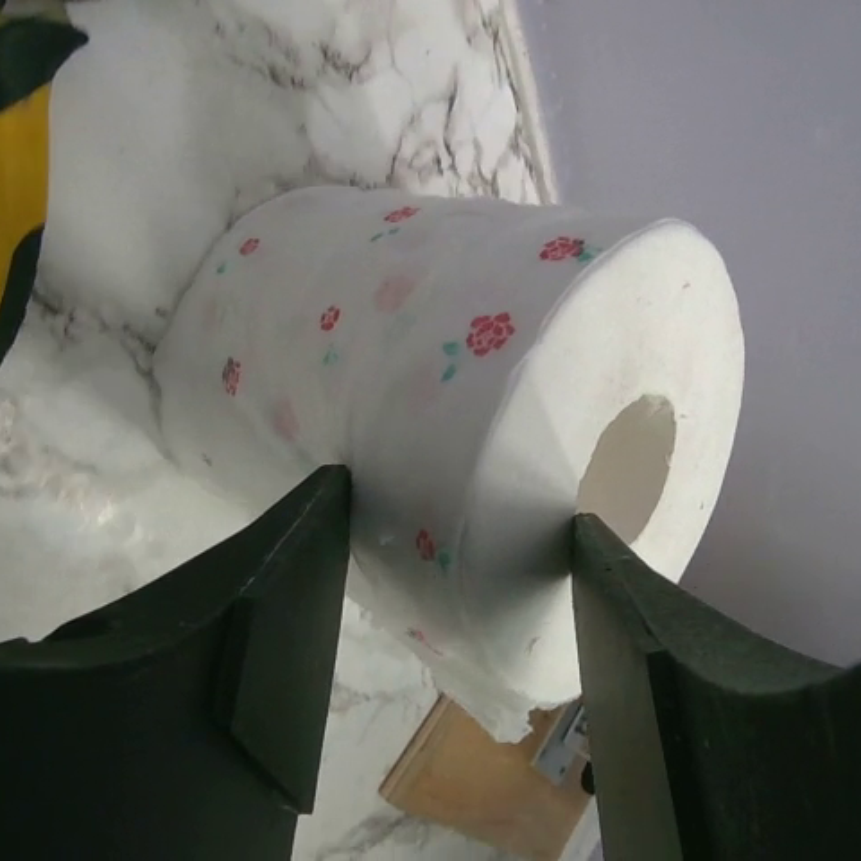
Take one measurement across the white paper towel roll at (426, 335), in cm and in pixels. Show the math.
Actual size ≈ 14.7 cm
Opposite edges: (271, 201), (685, 561)
Size in pixels = sqrt((685 - 271)^2 + (561 - 201)^2) = 549 px
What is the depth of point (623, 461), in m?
0.176
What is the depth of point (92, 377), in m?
0.173
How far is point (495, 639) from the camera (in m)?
0.133
